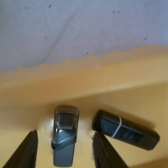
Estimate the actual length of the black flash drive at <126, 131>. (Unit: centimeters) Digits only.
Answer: 5.6
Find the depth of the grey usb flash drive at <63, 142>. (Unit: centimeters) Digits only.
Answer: 9.8
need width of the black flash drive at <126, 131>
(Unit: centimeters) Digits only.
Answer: 1.7
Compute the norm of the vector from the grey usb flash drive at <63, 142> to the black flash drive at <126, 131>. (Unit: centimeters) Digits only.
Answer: 5.1
